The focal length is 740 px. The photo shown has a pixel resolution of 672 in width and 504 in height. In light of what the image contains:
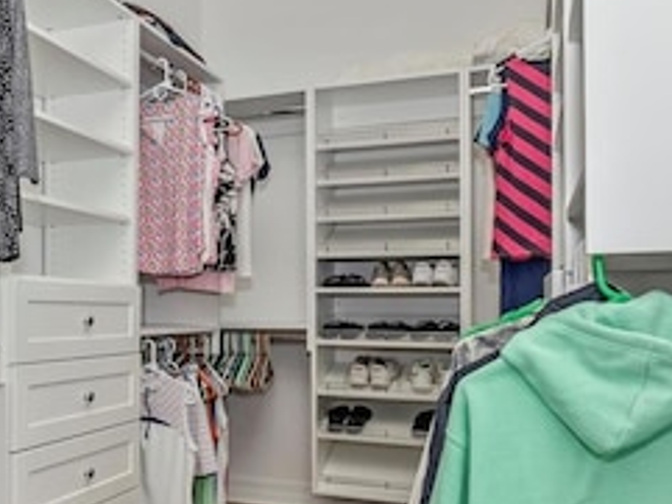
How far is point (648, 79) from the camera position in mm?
1193

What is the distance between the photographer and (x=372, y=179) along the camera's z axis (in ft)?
10.8

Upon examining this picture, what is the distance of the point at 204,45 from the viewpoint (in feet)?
12.9

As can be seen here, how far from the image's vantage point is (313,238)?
3.33 m

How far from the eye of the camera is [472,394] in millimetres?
1059

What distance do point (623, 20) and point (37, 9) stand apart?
6.11 feet

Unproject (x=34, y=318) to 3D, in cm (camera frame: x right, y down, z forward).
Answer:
(-82, 18, 189)

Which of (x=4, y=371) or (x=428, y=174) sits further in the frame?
(x=428, y=174)

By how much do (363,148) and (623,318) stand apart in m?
2.42

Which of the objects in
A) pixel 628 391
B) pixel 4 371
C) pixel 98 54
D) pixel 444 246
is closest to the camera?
pixel 628 391

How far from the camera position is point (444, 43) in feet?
11.9

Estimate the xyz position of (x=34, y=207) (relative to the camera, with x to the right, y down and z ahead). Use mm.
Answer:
(-941, -137, 2203)

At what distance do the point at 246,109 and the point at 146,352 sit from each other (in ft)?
4.80

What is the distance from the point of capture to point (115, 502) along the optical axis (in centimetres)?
221

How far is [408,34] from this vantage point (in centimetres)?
367

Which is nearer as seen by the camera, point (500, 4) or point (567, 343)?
point (567, 343)

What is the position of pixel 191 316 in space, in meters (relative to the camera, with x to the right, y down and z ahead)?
(-0.70, 0.31, 3.39)

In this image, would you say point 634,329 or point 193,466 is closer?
point 634,329

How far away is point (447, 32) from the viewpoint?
362 cm

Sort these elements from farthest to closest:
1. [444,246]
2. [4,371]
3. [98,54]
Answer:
[444,246], [98,54], [4,371]

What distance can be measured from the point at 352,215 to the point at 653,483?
2360mm

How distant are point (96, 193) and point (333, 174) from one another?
130 centimetres

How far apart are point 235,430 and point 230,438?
0.17ft
